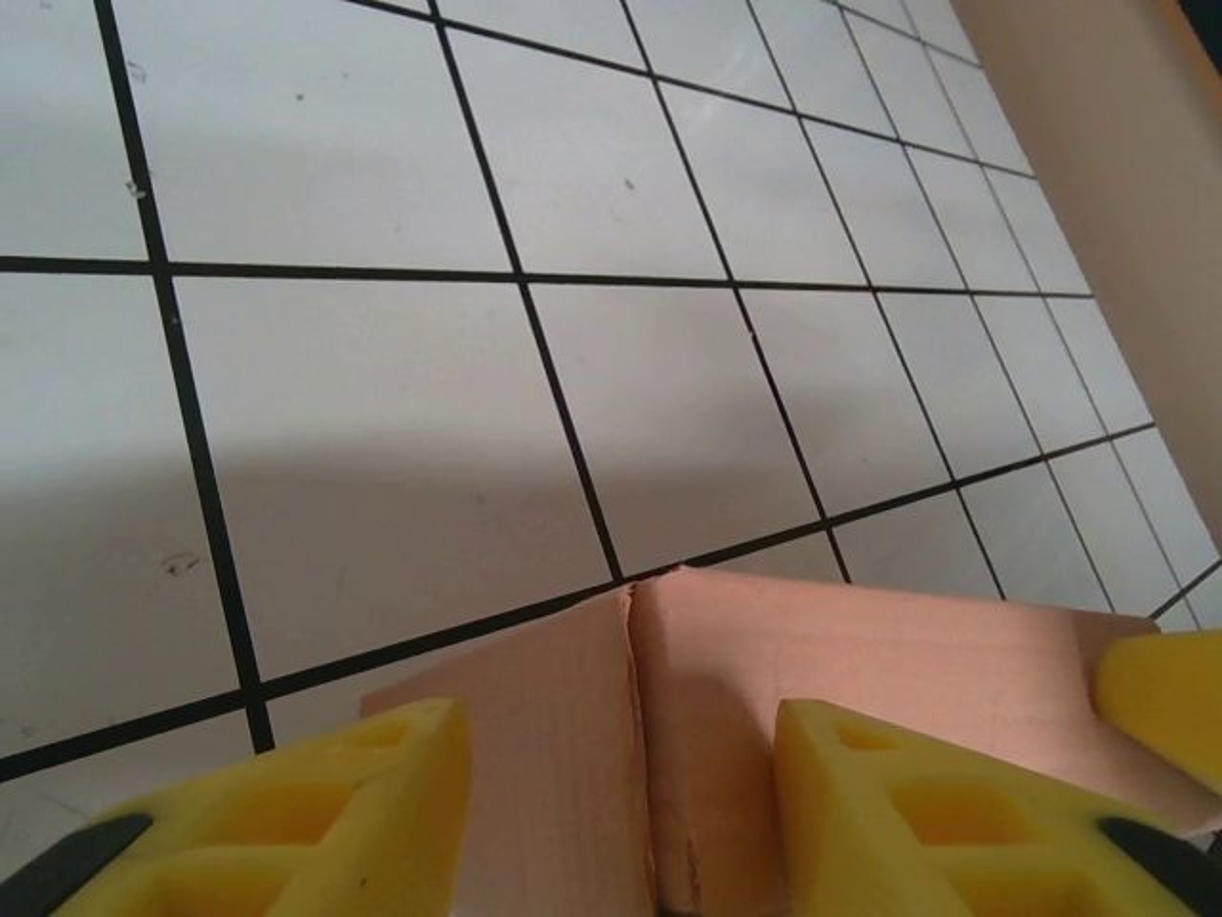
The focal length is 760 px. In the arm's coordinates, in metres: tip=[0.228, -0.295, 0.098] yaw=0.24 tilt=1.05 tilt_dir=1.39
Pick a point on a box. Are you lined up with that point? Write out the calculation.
Box: at (860, 631)
Where the gripper would land if lowered vertically: (618, 738)
Gap right in the picture ≈ 0.035 m
Gap up in the picture ≈ 0.016 m
Picture right, in the arm's axes = (cos(yaw), sin(yaw)) = (cos(0.24), sin(0.24)) = (0.971, 0.238)
Picture up, in the arm's axes = (-sin(yaw), cos(yaw)) = (-0.238, 0.971)
Move = gap right × picture right + gap up × picture up = 0.035 × (0.971, 0.238) + 0.016 × (-0.238, 0.971) = (0.030, 0.024) m
Target = tip + move = (0.228, -0.295) + (0.030, 0.024) = (0.258, -0.271) m
Distance to move = √(0.030² + 0.024²) = 0.038 m
Lined up (within 0.02 m)? 0.038 ≥ 0.02, so no
